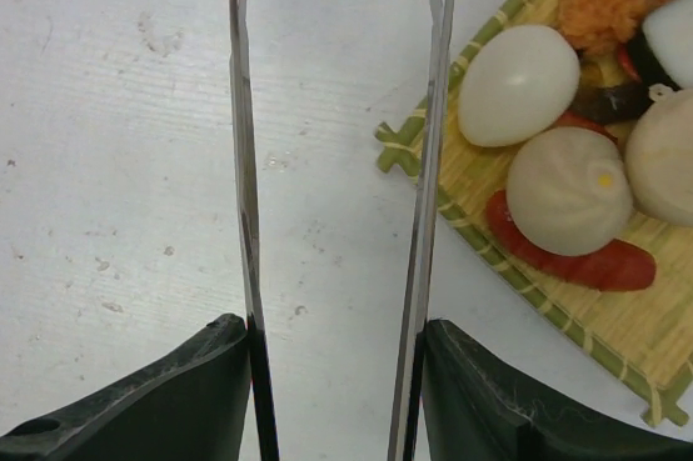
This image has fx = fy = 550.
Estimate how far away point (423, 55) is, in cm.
28.2
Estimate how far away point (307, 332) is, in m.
0.303
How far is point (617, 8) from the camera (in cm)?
23.9
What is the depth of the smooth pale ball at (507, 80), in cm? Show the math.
Actual size ≈ 4.6 cm
Edge pixels: (479, 52), (551, 124)
Apparent size = √((551 − 479)² + (124 − 52)²) = 102 px
Depth = focal length × actual size ÷ apparent size = 550 × 4.6 ÷ 102 = 24.8 cm
